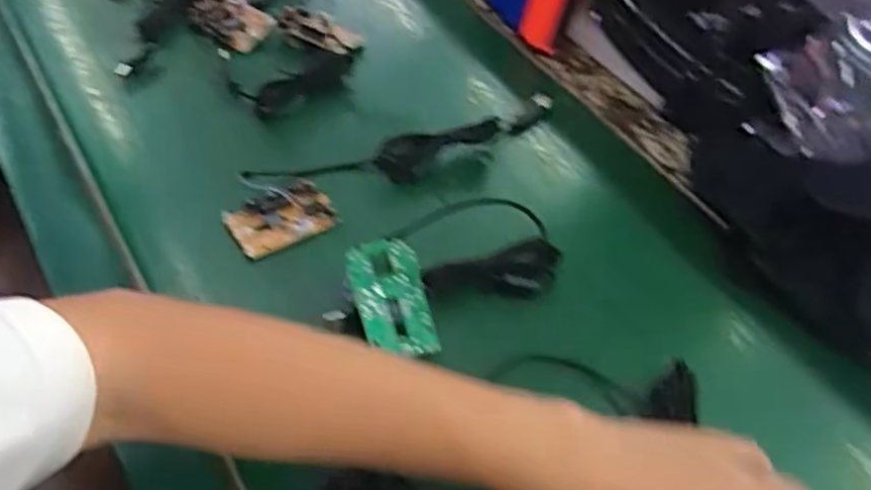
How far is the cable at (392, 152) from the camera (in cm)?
57.8
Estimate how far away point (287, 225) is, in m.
0.534
